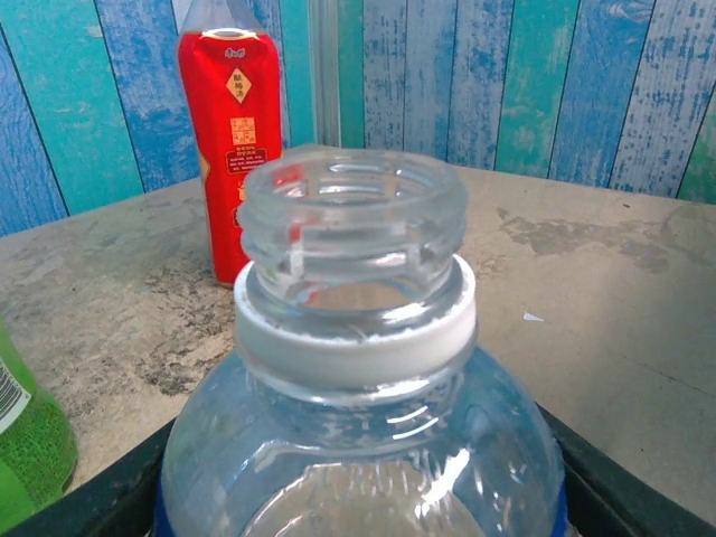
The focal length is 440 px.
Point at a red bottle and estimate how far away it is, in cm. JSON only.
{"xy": [227, 55], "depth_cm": 26.2}
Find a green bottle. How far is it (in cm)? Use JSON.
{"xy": [38, 444], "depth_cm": 16.4}
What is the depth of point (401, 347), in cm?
6.9
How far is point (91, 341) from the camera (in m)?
0.277
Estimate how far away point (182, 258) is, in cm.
37.9
